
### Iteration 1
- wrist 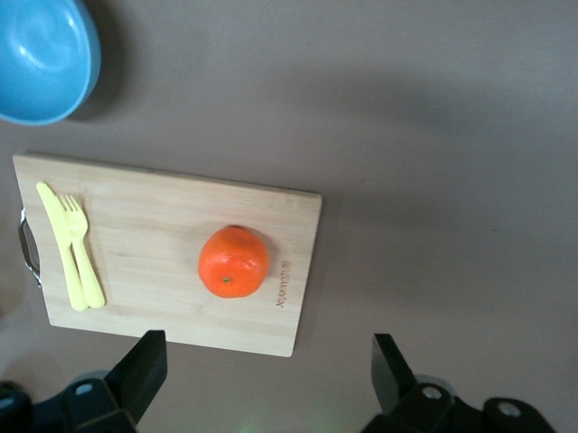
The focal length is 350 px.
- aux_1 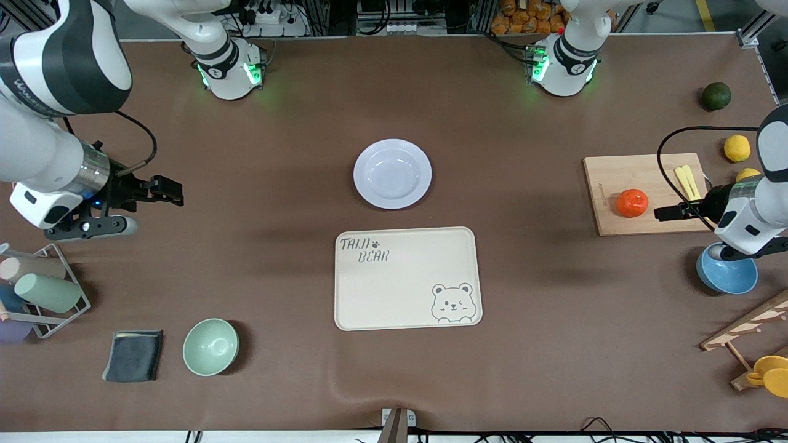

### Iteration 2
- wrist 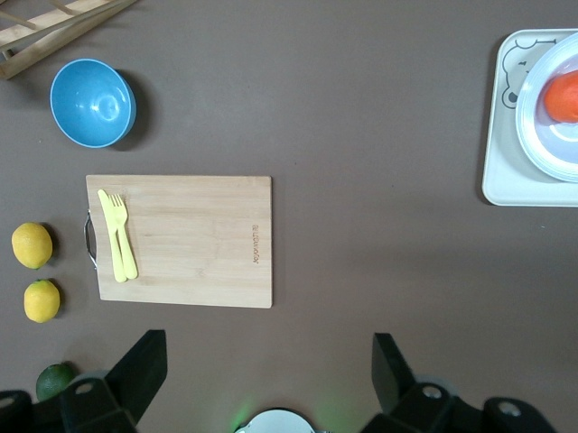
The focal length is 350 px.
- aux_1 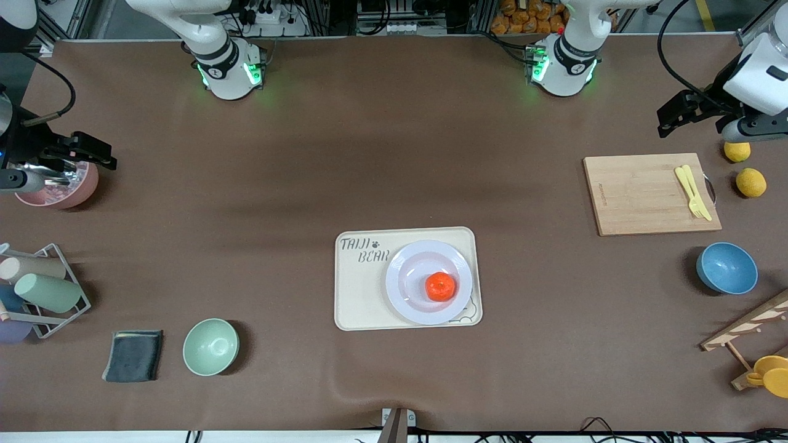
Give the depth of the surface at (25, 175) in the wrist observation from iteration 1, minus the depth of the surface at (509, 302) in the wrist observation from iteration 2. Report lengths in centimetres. -24.0 centimeters
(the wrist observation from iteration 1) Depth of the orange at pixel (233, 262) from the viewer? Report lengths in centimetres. 35.0 centimeters
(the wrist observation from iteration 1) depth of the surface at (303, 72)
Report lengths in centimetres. 33.4 centimeters
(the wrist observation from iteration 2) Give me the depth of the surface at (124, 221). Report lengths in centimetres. 62.0 centimeters
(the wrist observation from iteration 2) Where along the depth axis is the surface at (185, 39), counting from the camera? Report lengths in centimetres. 56.6 centimeters
